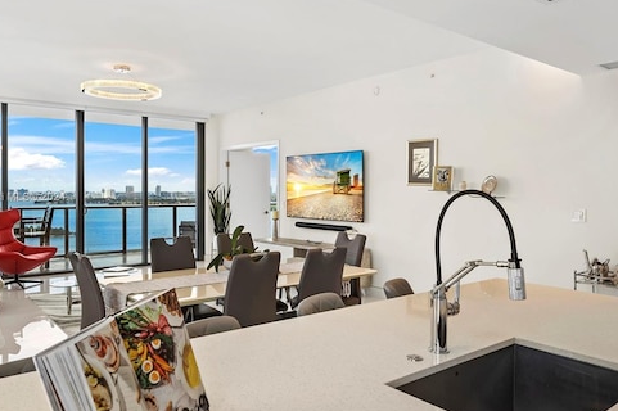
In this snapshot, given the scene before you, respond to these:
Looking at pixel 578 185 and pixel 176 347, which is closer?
pixel 176 347

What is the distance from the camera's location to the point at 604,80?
156 inches

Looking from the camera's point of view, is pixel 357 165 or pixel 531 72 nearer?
pixel 531 72

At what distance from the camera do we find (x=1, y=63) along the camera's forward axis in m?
5.48

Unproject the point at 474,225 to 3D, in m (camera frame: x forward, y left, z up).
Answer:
(4.90, -1.68, -0.20)

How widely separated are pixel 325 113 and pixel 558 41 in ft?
12.7

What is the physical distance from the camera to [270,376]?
4.17 feet

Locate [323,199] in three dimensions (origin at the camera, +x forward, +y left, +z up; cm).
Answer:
(673, -20, 8)

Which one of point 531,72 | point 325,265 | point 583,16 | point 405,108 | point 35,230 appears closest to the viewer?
point 583,16

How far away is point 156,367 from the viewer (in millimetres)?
859

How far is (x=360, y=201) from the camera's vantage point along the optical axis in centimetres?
615

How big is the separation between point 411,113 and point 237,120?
13.1 feet

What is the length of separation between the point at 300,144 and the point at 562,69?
386 cm

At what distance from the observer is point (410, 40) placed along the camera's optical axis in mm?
4547

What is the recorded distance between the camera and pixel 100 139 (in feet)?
26.9

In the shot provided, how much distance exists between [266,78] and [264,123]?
5.81ft

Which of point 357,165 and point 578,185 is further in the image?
point 357,165

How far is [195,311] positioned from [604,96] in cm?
368

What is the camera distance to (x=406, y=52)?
4926 mm

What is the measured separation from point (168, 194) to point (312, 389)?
8048 mm

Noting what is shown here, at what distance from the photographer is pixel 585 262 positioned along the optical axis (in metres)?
4.12

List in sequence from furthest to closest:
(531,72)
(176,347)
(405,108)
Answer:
1. (405,108)
2. (531,72)
3. (176,347)

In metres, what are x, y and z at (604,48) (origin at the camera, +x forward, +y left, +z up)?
(3.21, -1.97, 1.05)
